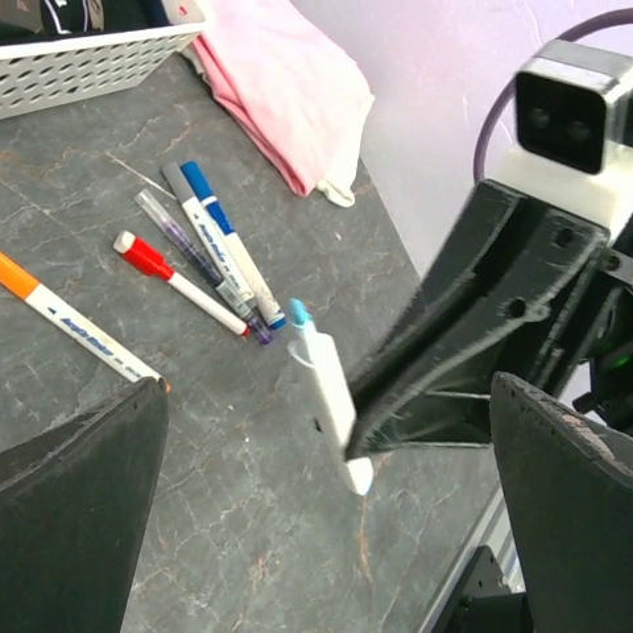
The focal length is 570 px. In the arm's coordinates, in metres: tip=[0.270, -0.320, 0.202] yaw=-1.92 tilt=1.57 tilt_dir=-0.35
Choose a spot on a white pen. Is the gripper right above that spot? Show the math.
White pen: pixel (311, 350)
Where the gripper would land: (5, 546)
Offset right in the picture ≈ 0.001 m
Offset up in the picture ≈ 0.016 m
Picture right, in the arm's axes = (cos(yaw), sin(yaw)) = (cos(-1.92), sin(-1.92)) = (-0.342, -0.940)
Picture up, in the arm's axes = (-sin(yaw), cos(yaw)) = (0.940, -0.342)
Move = offset right × picture right + offset up × picture up = 0.001 × (-0.342, -0.940) + 0.016 × (0.940, -0.342) = (0.015, -0.006) m
Goal = tip + move = (0.270, -0.320) + (0.015, -0.006) = (0.285, -0.326) m
Distance to move = √(0.015² + (-0.006)²) = 0.016 m
Lined up (within 0.02 m)? 0.016 < 0.02, so yes
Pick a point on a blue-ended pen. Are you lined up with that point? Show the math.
Blue-ended pen: pixel (265, 302)
Where the gripper would land: (5, 546)
Offset right in the picture ≈ 0.118 m
Offset up in the picture ≈ 0.205 m
Picture right, in the arm's axes = (cos(yaw), sin(yaw)) = (cos(-1.92), sin(-1.92)) = (-0.342, -0.940)
Picture up, in the arm's axes = (-sin(yaw), cos(yaw)) = (0.940, -0.342)
Move = offset right × picture right + offset up × picture up = 0.118 × (-0.342, -0.940) + 0.205 × (0.940, -0.342) = (0.152, -0.181) m
Goal = tip + move = (0.270, -0.320) + (0.152, -0.181) = (0.422, -0.501) m
Distance to move = √(0.152² + (-0.181)²) = 0.236 m
Lined up (within 0.02 m)? 0.236 ≥ 0.02, so no
